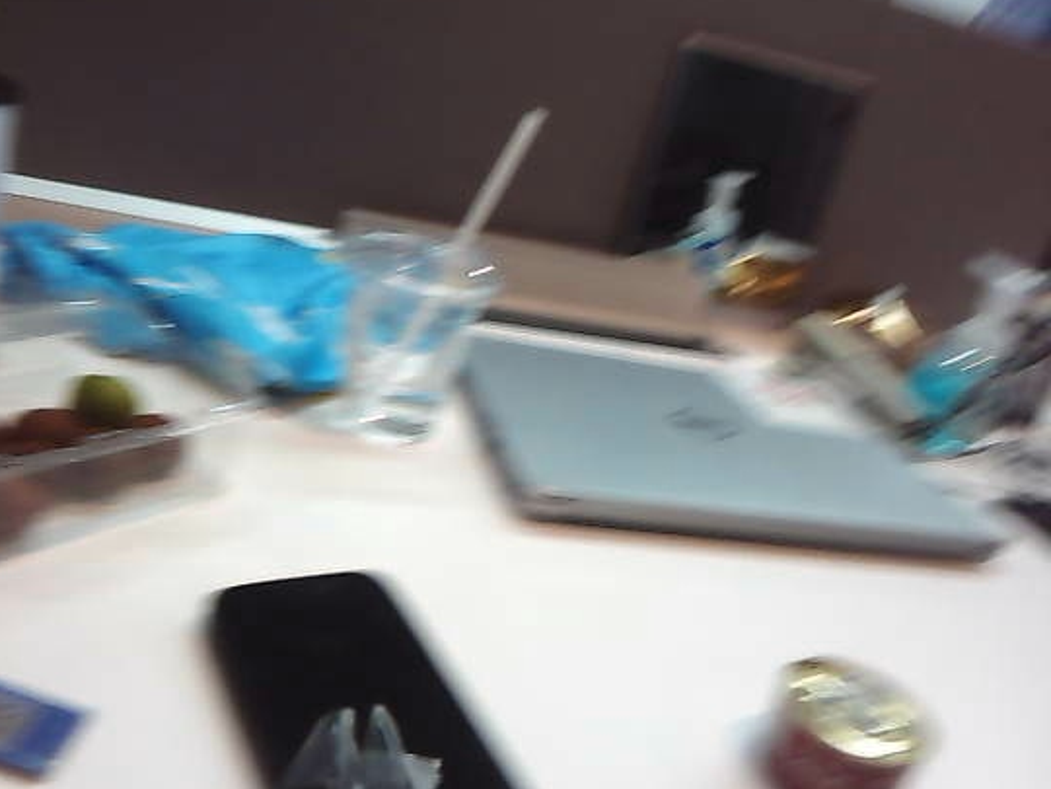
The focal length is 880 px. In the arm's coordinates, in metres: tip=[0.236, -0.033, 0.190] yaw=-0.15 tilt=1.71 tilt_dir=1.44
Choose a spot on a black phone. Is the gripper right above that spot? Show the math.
Black phone: at (359, 694)
Spot straight below the gripper: below the picture
Gap right in the picture ~ 0.005 m
Gap up in the picture ~ 0.183 m
Picture right, in the arm's axes = (cos(yaw), sin(yaw)) = (cos(-0.15), sin(-0.15)) = (0.989, -0.149)
Picture up, in the arm's axes = (-sin(yaw), cos(yaw)) = (0.149, 0.989)
Move = gap right * picture right + gap up * picture up = 0.005 * (0.989, -0.149) + 0.183 * (0.149, 0.989) = (0.032, 0.180) m
Target = tip + move = (0.236, -0.033) + (0.032, 0.180) = (0.268, 0.147) m
Distance to move = sqrt(0.032**2 + 0.180**2) = 0.183 m
Lined up (within 0.02 m)? 0.183 >= 0.02, so no
